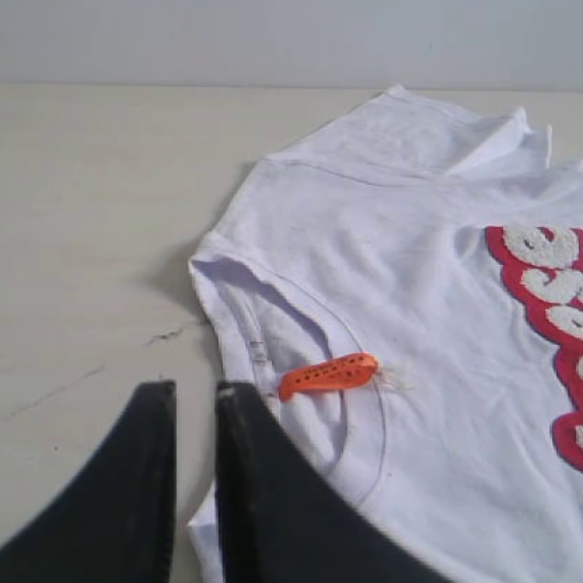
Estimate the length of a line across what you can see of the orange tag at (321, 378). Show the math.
Actual span ≈ 5.2 cm
Edges: (278, 389), (378, 364)
Apparent span = √((378 - 278)² + (389 - 364)²) = 103 px
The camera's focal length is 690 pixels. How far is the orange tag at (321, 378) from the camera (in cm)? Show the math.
Distance from the camera = focal length × actual span / apparent span = 690 × 5.2 / 103 = 34.8 cm
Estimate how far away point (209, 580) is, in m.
0.267
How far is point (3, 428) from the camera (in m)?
0.332
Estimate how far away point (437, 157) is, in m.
0.568
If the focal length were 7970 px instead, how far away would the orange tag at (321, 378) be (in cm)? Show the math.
Distance from the camera = focal length × actual span / apparent span = 7970 × 5.2 / 103 = 402.4 cm
